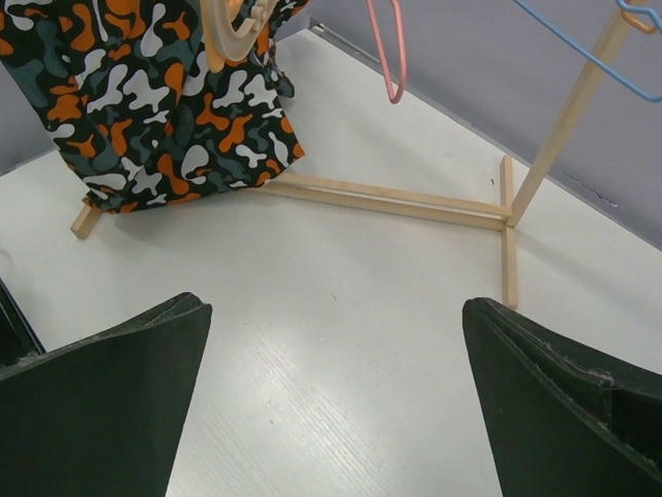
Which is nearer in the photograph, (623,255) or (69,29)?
(69,29)

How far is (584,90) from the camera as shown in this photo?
43.8 cm

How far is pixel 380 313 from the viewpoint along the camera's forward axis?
0.57 metres

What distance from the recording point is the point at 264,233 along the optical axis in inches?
25.03

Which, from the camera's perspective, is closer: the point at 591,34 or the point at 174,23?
the point at 174,23

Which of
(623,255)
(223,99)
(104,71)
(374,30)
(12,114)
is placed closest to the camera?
(104,71)

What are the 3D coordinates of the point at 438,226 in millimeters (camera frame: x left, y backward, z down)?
(-156, -645, -32)

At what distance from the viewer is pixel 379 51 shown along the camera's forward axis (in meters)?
0.84

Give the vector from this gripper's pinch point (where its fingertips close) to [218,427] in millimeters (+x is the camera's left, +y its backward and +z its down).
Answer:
(123, -338, 177)

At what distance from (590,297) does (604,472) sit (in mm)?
593

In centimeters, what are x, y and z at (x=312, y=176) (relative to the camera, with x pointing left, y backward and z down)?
(2.5, -64.3, -10.3)

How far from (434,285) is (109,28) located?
46.5cm

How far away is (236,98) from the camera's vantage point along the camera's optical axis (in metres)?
0.57

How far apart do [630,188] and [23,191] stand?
0.91 m

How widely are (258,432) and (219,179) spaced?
0.34m

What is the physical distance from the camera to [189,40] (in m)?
0.49

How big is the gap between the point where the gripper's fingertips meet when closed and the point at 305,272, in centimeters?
45.1

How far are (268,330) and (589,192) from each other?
0.54 metres

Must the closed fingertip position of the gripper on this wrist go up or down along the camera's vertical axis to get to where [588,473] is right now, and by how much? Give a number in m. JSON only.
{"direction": "down", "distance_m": 0.021}

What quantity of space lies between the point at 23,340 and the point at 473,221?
1.960 ft

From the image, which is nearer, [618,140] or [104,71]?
[104,71]

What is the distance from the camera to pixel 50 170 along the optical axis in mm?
703

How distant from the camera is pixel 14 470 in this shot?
6.4 centimetres

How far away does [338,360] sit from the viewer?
0.53m

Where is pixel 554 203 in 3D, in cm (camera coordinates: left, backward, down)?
(-34.4, -67.4, -6.9)

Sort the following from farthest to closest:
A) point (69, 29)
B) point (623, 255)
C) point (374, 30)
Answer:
point (374, 30)
point (623, 255)
point (69, 29)

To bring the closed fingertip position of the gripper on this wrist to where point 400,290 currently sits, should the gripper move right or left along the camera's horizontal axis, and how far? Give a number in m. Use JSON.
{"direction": "right", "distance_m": 0.091}
